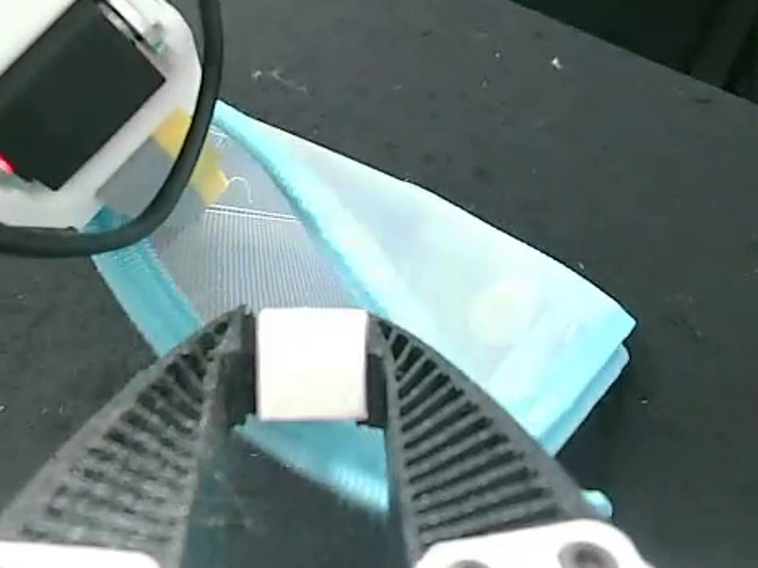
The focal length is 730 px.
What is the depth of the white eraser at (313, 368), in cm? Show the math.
Actual span: about 2.0 cm
Opposite edges: (313, 308), (313, 420)
Apparent span = 420 - 308 = 112 px
Distance from the camera = focal length * actual span / apparent span = 730 * 2.0 / 112 = 13.0 cm
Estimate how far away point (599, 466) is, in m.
0.260
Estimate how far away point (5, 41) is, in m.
0.143
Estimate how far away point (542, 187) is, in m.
0.354
